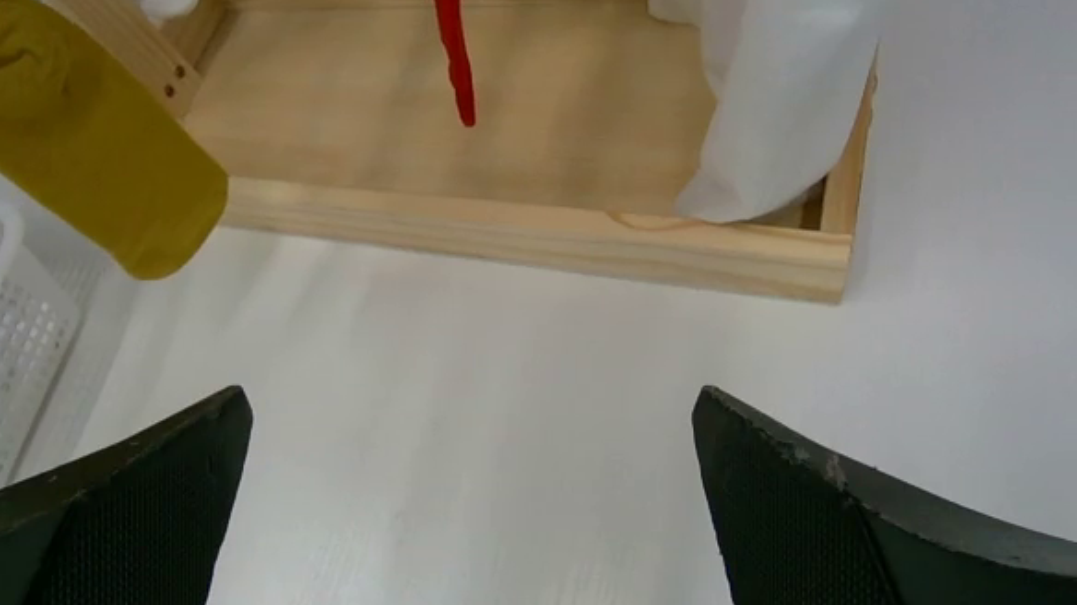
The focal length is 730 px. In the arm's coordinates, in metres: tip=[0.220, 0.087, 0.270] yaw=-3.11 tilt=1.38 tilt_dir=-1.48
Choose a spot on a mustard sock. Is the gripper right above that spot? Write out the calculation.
Mustard sock: pixel (17, 83)
Spot straight below the gripper: (629, 573)
Error right in the image ≈ -0.199 m
Error up in the image ≈ 0.161 m
Image right, in the arm's axes = (cos(yaw), sin(yaw)) = (cos(-3.11), sin(-3.11)) = (-1.000, -0.032)
Image up, in the arm's axes = (-sin(yaw), cos(yaw)) = (0.032, -1.000)
Move = error right * image right + error up * image up = -0.199 * (-1.000, -0.032) + 0.161 * (0.032, -1.000) = (0.204, -0.155) m
Target = tip + move = (0.220, 0.087) + (0.204, -0.155) = (0.424, -0.068) m
Length of the move = sqrt(0.204^2 + (-0.155)^2) = 0.256 m
Lined up (within 0.02 m)? 0.256 >= 0.02, so no
